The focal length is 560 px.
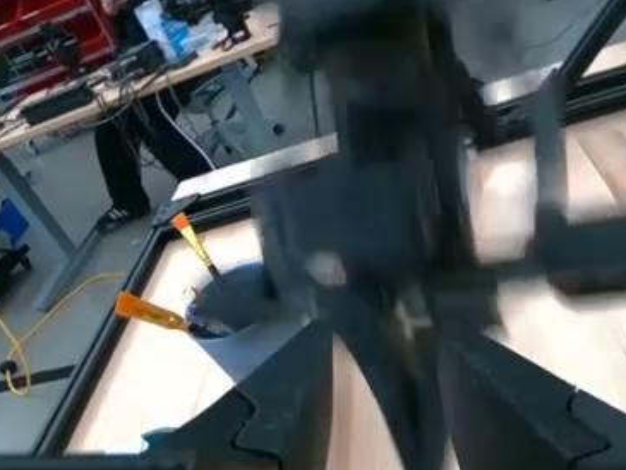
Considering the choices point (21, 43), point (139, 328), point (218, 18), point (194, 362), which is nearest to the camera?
point (194, 362)

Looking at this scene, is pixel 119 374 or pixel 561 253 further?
pixel 119 374

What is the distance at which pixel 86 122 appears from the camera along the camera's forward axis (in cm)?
209.8

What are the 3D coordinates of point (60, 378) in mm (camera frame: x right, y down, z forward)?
(-982, 560, 2183)

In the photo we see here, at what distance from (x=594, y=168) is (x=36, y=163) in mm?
4787

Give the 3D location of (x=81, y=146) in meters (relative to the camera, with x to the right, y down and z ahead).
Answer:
(-1.823, -0.695, 4.478)

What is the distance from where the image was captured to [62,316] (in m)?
2.59

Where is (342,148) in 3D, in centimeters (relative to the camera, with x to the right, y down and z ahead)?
(0.9, -2.7, 17.4)

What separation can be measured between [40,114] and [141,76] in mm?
425

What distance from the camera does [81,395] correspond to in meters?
0.55

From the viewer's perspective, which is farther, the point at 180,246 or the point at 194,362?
the point at 180,246

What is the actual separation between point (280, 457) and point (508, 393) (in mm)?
32

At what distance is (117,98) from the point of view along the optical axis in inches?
80.94

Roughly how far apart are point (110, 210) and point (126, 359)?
2.81 meters

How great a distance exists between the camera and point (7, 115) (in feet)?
7.84

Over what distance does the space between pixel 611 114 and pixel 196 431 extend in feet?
2.19

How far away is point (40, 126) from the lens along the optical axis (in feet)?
7.01

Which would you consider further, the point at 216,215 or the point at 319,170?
the point at 216,215

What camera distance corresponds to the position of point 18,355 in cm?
244.3

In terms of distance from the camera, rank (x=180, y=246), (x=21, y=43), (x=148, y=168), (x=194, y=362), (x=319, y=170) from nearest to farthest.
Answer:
1. (x=319, y=170)
2. (x=194, y=362)
3. (x=180, y=246)
4. (x=148, y=168)
5. (x=21, y=43)

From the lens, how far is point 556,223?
19.0cm

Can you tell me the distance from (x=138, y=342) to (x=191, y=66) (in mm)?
1587

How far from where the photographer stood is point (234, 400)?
2.87 inches
